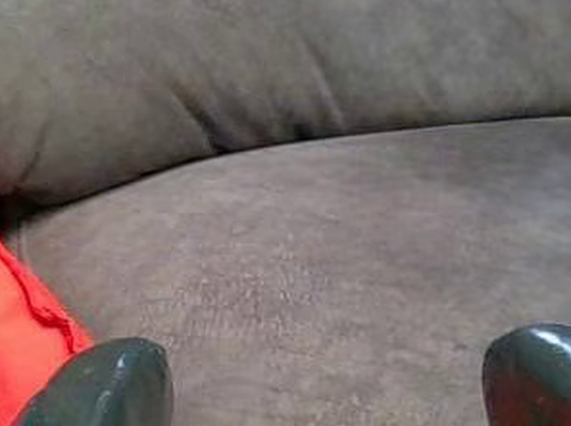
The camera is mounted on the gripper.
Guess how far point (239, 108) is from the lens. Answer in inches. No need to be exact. That's 19in.
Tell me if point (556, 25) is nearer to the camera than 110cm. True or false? true
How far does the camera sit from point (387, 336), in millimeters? I'd say 316mm.
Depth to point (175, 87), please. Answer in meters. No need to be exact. Maybe 0.46m.
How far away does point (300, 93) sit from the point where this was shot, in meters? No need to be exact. Its depth is about 0.52m.
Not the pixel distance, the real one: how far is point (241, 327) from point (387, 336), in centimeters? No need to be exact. Just about 6cm.
